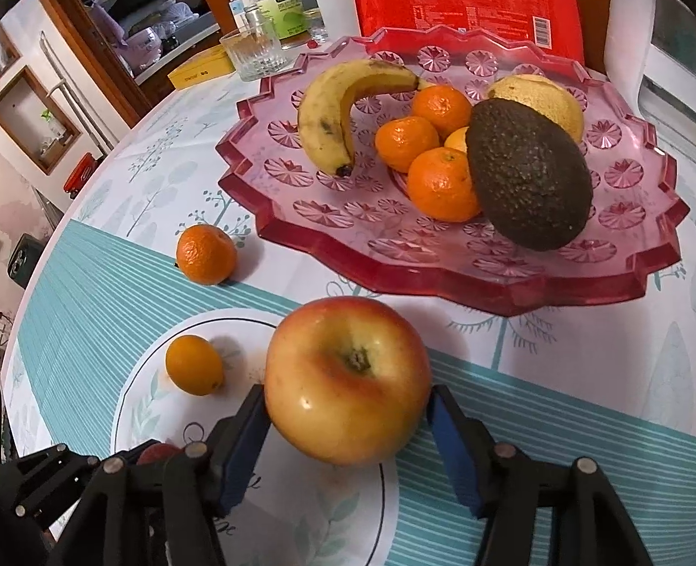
[request] Please tell me the depth of the spot at <214, 113> as seen from the camera.
[A] 334 mm [B] 50 mm [C] 177 mm [D] 94 mm
[reply] [A] 334 mm
[request] I want to know how far the spot at <340, 496> is from the camera.
[A] 37 mm [B] 80 mm [C] 54 mm [D] 117 mm
[reply] [D] 117 mm
[request] Relative to the spot at <469, 234>, how far back does the spot at <203, 286> sit?
[A] 19 mm [B] 92 mm [C] 42 mm [D] 201 mm
[reply] [C] 42 mm
[request] Determine whether the spot at <423, 390> is positioned at a distance of less than 50 mm from the camera.
[A] No [B] Yes
[reply] [A] No
[request] At what distance from the camera does the spot at <93, 353> appear?
[A] 882 mm [B] 319 mm [C] 192 mm [D] 530 mm
[reply] [C] 192 mm
